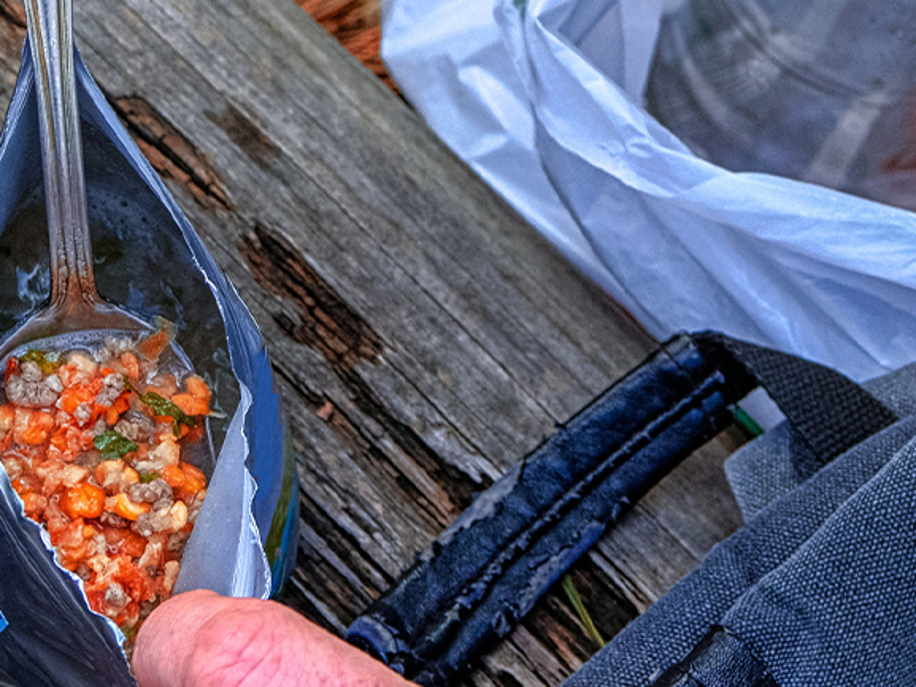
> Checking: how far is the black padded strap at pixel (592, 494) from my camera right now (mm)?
442
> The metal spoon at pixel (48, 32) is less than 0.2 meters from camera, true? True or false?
false
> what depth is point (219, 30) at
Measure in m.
0.478
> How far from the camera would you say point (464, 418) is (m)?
0.457
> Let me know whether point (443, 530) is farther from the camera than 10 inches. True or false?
true
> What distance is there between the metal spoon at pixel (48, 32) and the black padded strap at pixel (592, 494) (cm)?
16.3
